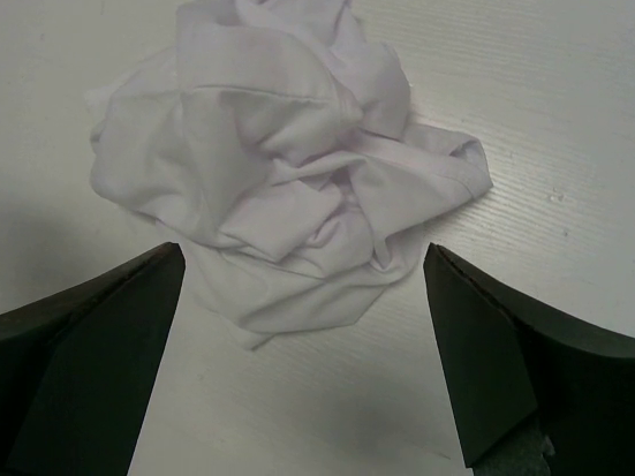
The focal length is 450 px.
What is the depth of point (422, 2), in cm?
32.2
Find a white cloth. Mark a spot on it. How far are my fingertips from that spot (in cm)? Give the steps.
Where the fingertips would meet: at (302, 256), depth ≈ 14.9 cm
White cloth: at (264, 138), depth ≈ 25.1 cm
Ahead = object depth - fingertip depth = 25.1 - 14.9 = 10.2 cm
Right of the fingertips ≈ -2.6 cm
Down from the fingertips ≈ -5.4 cm
Distance = sqrt(ahead^2 + right^2 + down^2) = sqrt(10.2^2 + (-2.6)^2 + (-5.4)^2) = 11.8 cm
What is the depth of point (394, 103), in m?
0.271
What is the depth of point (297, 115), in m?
0.245
